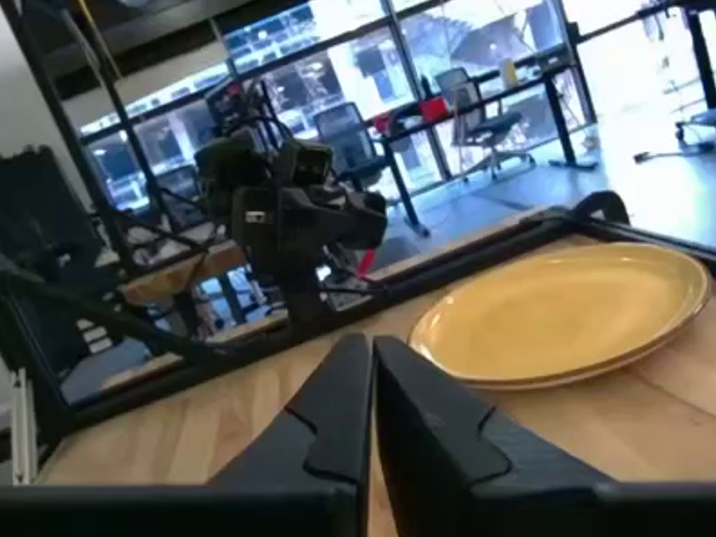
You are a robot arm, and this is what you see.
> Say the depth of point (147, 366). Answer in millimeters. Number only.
839
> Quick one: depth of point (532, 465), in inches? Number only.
2.5
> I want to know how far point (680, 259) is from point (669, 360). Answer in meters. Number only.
0.119
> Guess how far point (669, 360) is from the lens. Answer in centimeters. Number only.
45.9
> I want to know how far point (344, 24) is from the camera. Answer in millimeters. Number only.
4573
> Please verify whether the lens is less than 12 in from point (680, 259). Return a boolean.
False
